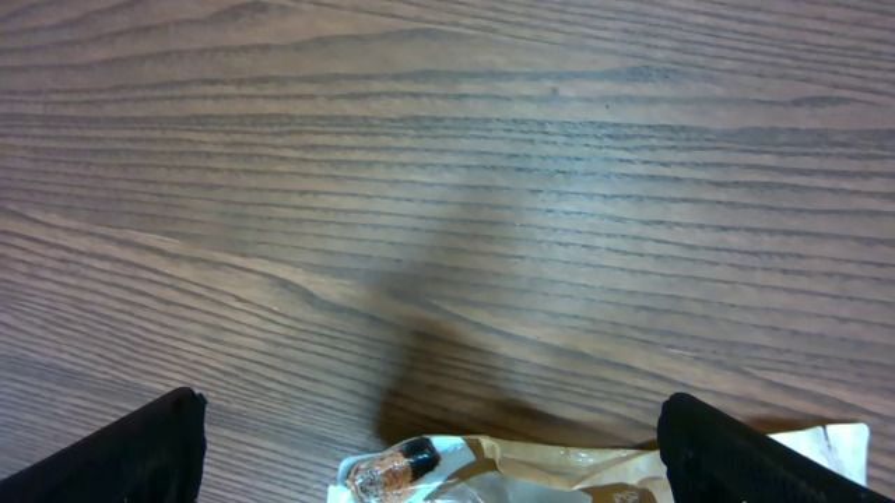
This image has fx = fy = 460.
Determine the vertical component, in the gripper camera image, of the pouch @ <588, 468>'s offset from the gripper's pointing line. Round it.
Answer:
down: 10 cm
How much more must the gripper move forward for its fingers to be level with the pouch @ <588, 468>? Round it.
Answer:
7 cm
Test item: indicate whether the pouch @ <588, 468> is located left or right of the gripper.
Answer:
right
